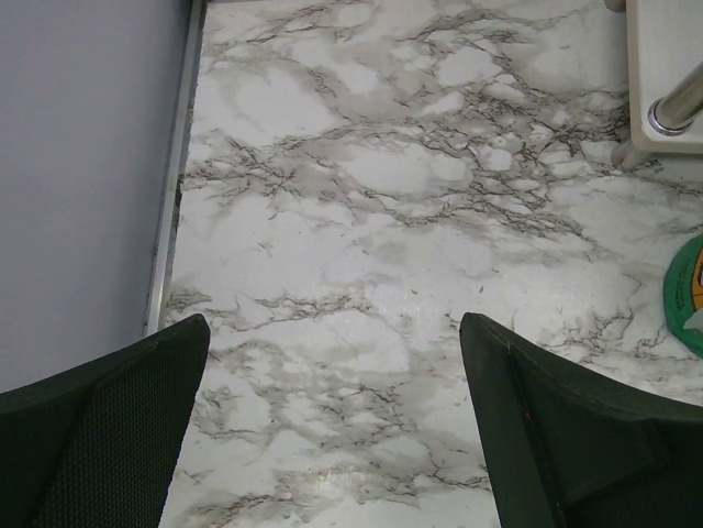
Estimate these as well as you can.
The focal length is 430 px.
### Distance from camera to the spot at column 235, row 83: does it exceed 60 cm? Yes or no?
No.

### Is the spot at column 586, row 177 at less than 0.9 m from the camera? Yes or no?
Yes.

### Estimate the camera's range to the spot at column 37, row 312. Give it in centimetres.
29.2 cm.

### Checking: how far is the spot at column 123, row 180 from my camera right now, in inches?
14.9 in.

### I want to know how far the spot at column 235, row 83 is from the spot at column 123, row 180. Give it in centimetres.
14.4 cm.

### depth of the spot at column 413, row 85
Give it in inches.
15.9 in.

